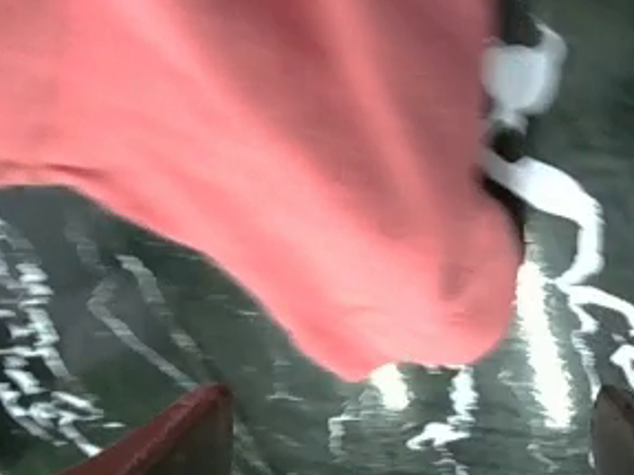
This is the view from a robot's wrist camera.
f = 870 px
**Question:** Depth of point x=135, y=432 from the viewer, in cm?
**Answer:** ~13 cm

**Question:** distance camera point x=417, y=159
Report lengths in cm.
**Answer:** ~16 cm

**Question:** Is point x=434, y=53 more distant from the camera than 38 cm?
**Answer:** no

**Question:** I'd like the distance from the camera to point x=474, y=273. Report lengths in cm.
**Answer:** ~18 cm

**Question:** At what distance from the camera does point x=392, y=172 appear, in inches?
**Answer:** ~7 in

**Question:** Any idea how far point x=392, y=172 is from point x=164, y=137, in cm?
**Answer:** ~5 cm

